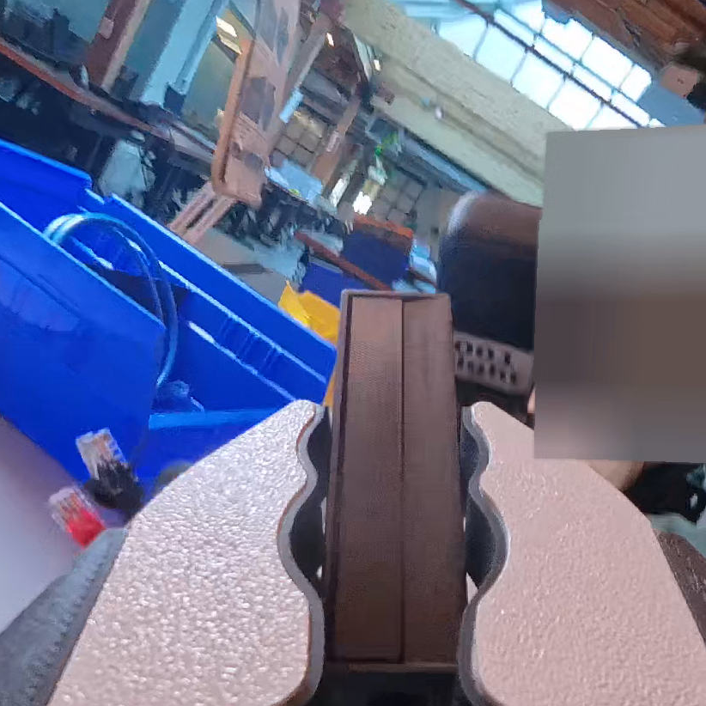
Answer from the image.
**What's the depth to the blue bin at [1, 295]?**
39.1 cm

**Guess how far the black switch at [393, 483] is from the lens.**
12.0 cm

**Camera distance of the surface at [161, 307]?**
53.9 cm

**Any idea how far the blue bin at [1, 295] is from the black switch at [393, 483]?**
33.7 cm

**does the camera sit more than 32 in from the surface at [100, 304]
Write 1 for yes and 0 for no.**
0

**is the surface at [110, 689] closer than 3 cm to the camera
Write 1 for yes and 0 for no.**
0

